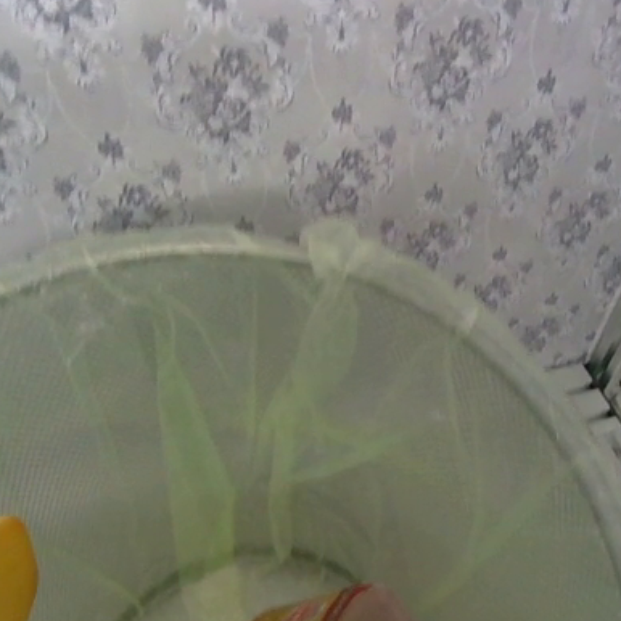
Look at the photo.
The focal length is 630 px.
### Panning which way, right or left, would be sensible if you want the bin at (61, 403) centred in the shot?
Left

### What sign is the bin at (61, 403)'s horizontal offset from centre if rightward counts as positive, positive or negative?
Negative

